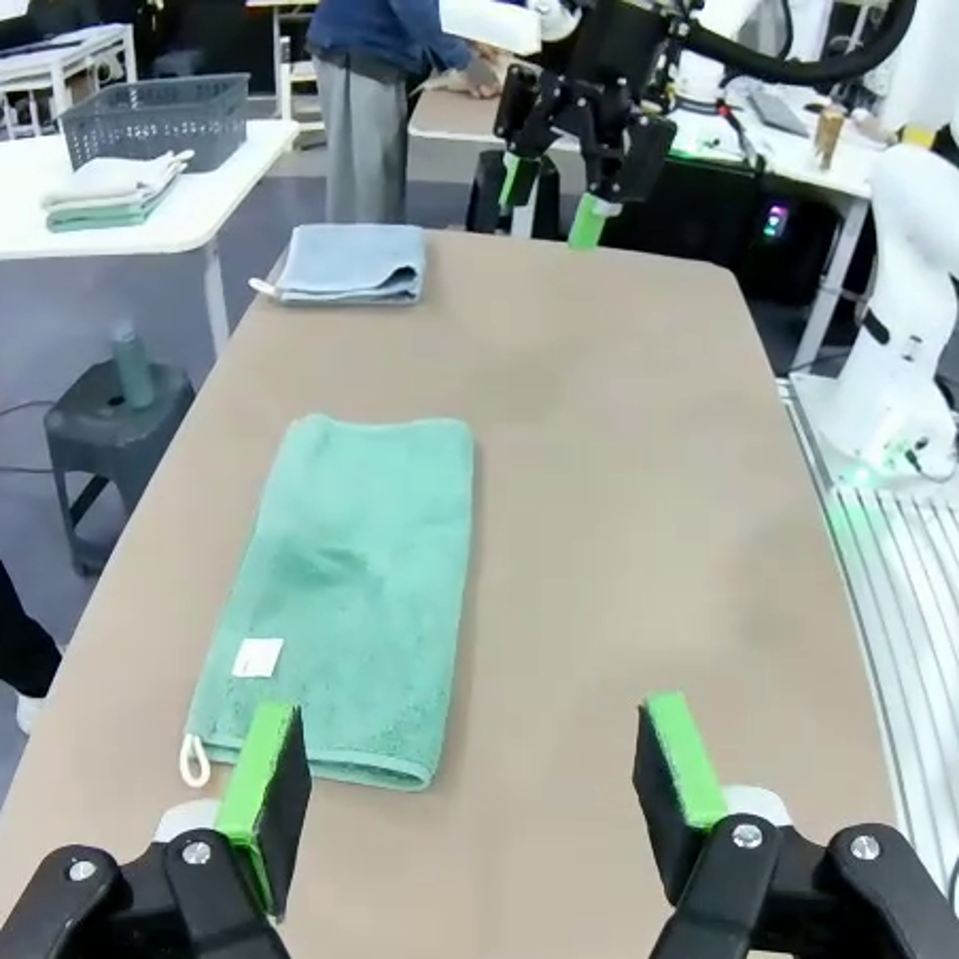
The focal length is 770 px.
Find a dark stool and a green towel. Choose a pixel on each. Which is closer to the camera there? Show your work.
Dark stool: at (107, 440), depth ≈ 136.2 cm
Green towel: at (353, 571), depth ≈ 57.6 cm
Depths: 57.6 < 136.2
Closer to the camera: green towel
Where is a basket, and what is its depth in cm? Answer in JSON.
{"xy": [168, 115], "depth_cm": 107.3}
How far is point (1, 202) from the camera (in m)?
1.099
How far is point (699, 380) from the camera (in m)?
0.786
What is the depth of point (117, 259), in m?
2.738
